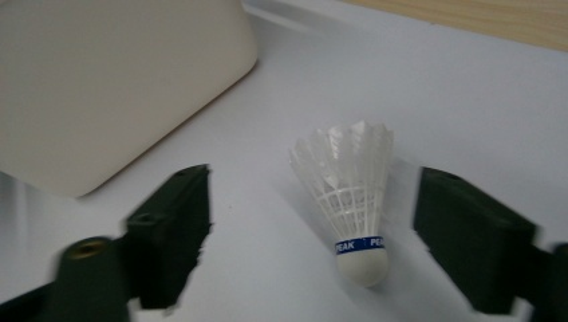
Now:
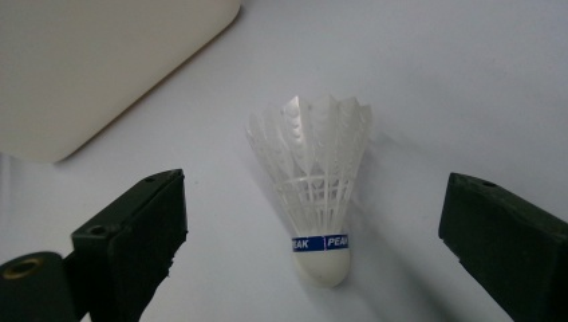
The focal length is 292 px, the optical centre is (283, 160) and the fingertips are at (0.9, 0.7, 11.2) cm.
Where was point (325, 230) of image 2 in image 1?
[366, 233]
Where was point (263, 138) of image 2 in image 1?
[310, 158]
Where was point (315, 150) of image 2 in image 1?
[356, 165]
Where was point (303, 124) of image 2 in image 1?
[345, 144]
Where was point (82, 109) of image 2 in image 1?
[116, 144]
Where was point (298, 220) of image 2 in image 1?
[341, 227]
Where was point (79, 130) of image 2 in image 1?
[109, 164]
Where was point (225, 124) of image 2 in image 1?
[253, 156]
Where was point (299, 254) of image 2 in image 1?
[344, 255]
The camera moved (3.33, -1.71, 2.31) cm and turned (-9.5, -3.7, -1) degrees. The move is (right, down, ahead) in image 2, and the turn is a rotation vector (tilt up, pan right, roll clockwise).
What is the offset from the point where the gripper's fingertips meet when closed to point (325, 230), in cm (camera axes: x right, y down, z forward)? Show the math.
Same point in image 1: (366, 233)
Lens distortion: small
Without the rotation = (366, 233) rotated by (9.5, 3.7, 1) degrees = (383, 186)
Parallax in x = 383 − 325 = 58 px
Pixels from centre = 383 − 283 = 100 px
Depth = (focal length × move right − pixels from centre × move ahead) / parallax = (292 × 3.33 − 100 × 2.31) / 58 = (972.36 − 231) / 58 = 741.36 / 58 = 12.8 cm
Right of the camera = (x − centre x) × depth / focal length = (325 − 283) × 12.8 / 292 = 1.8 cm
Down from the camera = (y − centre y) × depth / focal length = (230 − 160) × 12.8 / 292 = 3.1 cm
Offset = (right, down, depth) − fingertips = (1.8, 3.1, 12.8) − (0.9, 0.7, 11.2) = (0.9, 2.4, 1.6) cm
Between the fingers? no
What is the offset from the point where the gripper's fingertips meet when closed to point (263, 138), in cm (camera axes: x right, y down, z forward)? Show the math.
Same point in image 1: (310, 158)
Lens distortion: small
Without the rotation = (310, 158) rotated by (9.5, 3.7, 1) degrees = (330, 109)
Parallax in x = 330 − 263 = 67 px
Pixels from centre = 330 − 283 = 47 px
Depth = (focal length × move right − pixels from centre × move ahead) / parallax = (292 × 3.33 − 47 × 2.31) / 67 = (972.36 − 108.57) / 67 = 863.79 / 67 = 12.9 cm
Right of the camera = (x − centre x) × depth / focal length = (263 − 283) × 12.9 / 292 = -0.9 cm
Down from the camera = (y − centre y) × depth / focal length = (138 − 160) × 12.9 / 292 = -1.0 cm
Offset = (right, down, depth) − fingertips = (-0.9, -1.0, 12.9) − (0.9, 0.7, 11.2) = (-1.8, -1.7, 1.7) cm
Between the fingers? no
